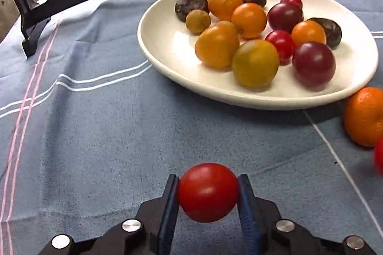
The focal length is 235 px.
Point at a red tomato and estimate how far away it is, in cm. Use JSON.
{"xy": [208, 192], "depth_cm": 10.2}
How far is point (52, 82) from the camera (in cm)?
22.7
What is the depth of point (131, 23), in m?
0.301
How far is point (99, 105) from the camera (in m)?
0.200
